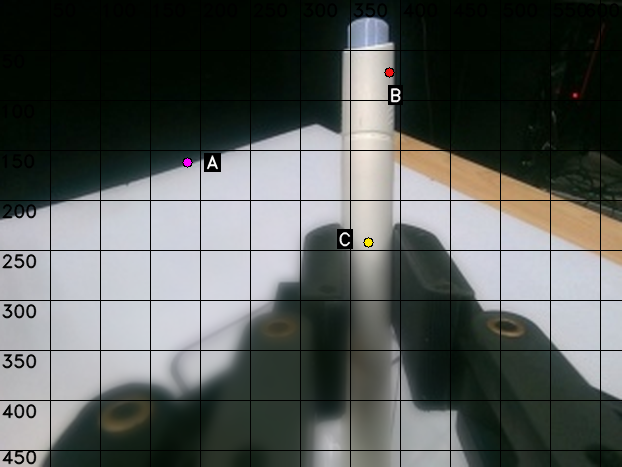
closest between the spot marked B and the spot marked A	the spot marked B
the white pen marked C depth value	86 millimeters
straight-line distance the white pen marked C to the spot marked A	521 millimeters
